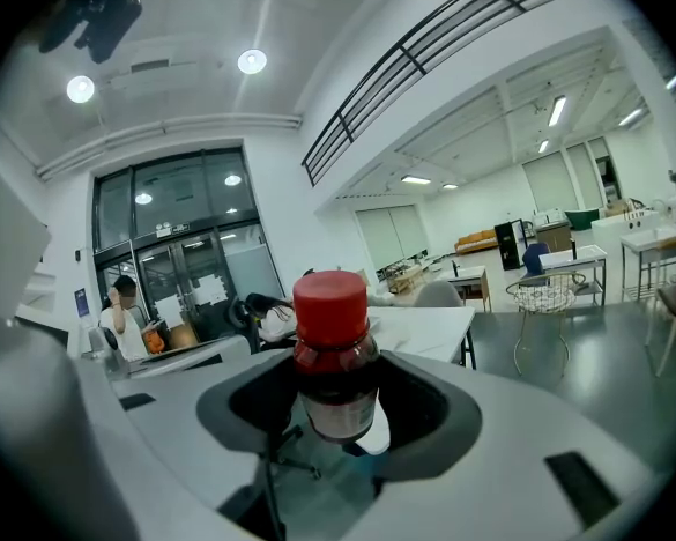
depth excess of the surface at (318,235) over the surface at (491,302): 1.68 m
depth excess of the surface at (304,210) over the surface at (445,325): 3.00 m
depth excess of the surface at (457,246) over the surface at (316,253): 2.03 m
the surface at (254,179) depth from viewpoint: 3.13 m
